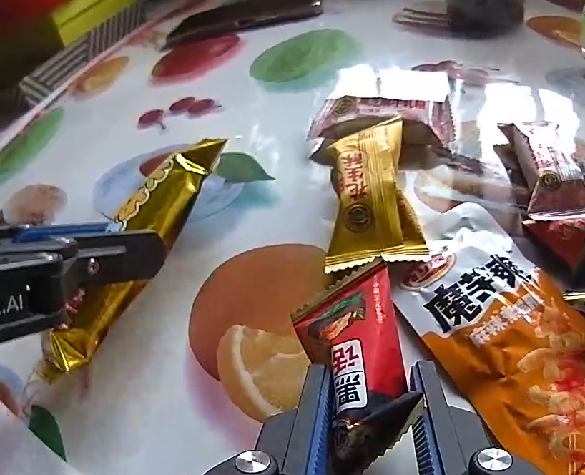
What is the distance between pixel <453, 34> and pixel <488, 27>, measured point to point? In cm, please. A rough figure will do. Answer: 3 centimeters.
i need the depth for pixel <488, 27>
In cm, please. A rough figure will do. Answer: 30 centimeters.
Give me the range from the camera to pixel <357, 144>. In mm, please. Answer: 185 millimeters.
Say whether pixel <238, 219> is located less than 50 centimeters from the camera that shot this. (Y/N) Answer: Y.
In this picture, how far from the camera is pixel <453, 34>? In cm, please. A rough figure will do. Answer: 30 centimeters.
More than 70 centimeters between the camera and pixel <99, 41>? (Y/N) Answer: N.
